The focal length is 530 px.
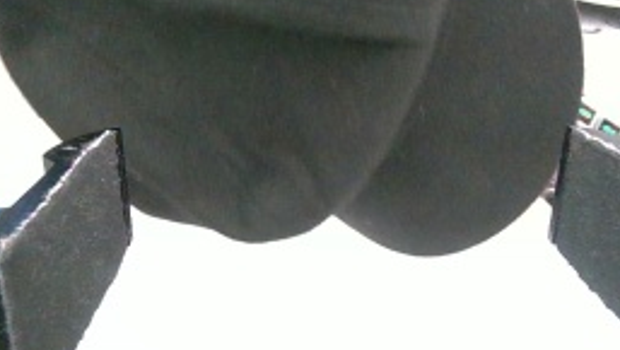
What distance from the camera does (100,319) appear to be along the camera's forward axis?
42.5 cm

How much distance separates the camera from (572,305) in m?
0.485

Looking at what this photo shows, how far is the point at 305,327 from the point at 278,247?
0.285 ft

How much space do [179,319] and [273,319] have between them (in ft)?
0.252

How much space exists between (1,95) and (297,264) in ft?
5.216

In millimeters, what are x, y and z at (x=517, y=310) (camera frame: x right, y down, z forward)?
(180, 117, 474)

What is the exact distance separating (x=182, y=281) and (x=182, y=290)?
0.036 feet

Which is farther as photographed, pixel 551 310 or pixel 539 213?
pixel 539 213

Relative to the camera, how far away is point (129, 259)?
1.546 feet

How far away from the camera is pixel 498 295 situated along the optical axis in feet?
1.587

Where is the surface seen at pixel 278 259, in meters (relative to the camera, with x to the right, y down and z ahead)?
(-0.029, 0.077, 0.489)

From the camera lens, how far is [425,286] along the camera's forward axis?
1.590 feet

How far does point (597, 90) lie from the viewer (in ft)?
6.783

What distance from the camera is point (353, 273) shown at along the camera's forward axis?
486mm

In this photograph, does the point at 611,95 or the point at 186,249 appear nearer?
the point at 186,249

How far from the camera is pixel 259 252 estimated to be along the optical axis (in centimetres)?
49.2

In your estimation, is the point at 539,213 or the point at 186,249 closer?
the point at 186,249
